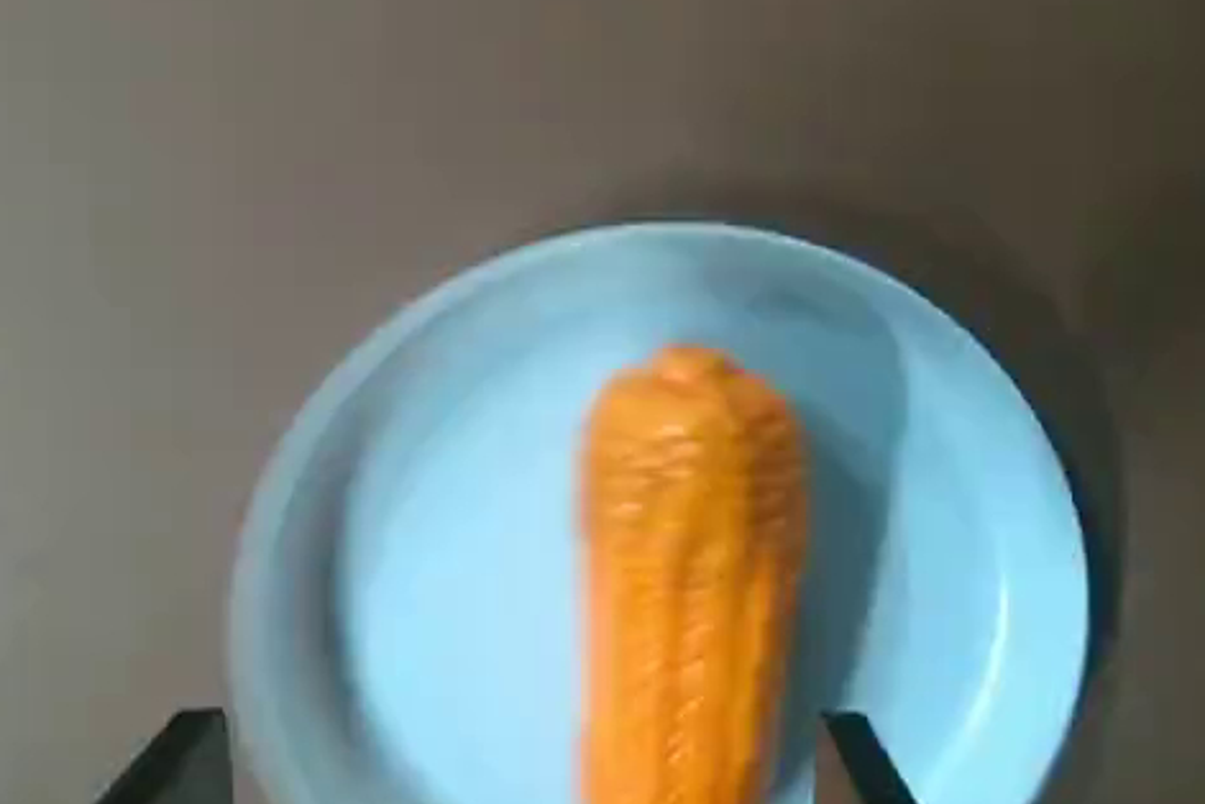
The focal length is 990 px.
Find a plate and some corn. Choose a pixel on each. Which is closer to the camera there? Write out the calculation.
Plate: pixel (965, 549), depth: about 21.8 cm
Corn: pixel (689, 626), depth: about 17.8 cm
Depths: 17.8 < 21.8
Closer: corn
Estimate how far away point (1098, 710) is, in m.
0.231
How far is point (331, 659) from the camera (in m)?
0.220
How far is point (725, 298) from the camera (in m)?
0.202
